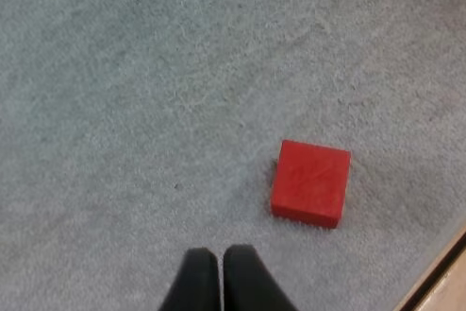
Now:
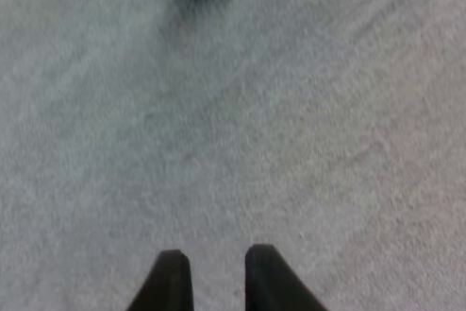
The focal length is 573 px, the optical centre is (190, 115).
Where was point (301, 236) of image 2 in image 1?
[242, 126]
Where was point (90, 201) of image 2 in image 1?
[18, 107]
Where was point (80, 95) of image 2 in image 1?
out of view
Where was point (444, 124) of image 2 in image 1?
[386, 0]
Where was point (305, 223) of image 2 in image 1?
[245, 112]
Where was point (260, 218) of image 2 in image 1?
[200, 111]
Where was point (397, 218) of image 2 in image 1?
[339, 99]
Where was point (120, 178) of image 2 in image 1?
[49, 80]
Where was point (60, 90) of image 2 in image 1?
out of view
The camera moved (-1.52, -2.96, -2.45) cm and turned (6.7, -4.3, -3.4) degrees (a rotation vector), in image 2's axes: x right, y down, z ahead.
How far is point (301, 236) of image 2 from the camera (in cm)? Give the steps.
In image 1: (242, 126)
Lens distortion: small
With the camera's turn undone = (242, 126) rotated by (-6.7, 4.3, 3.4) degrees = (284, 198)
Parallax in y = 198 - 236 = -38 px
Pixels from centre = 198 - 115 = 83 px
Depth = (focal length · move down - pixels from centre · move ahead) / parallax = (573 · (-2.96) - 83 · (-2.45)) / (-38) = (-1696.08 - (-203.35)) / (-38) = -1492.73 / (-38) = 39.3 cm
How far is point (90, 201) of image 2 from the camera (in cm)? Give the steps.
In image 1: (18, 107)
Lens distortion: small
With the camera's turn undone = (18, 107) rotated by (-6.7, 4.3, 3.4) degrees = (62, 165)
Parallax in y = 165 - 201 = -36 px
Pixels from centre = 165 - 115 = 50 px
Depth = (focal length · move down - pixels from centre · move ahead) / parallax = (573 · (-2.96) - 50 · (-2.45)) / (-36) = (-1696.08 - (-122.5)) / (-36) = -1573.58 / (-36) = 43.7 cm
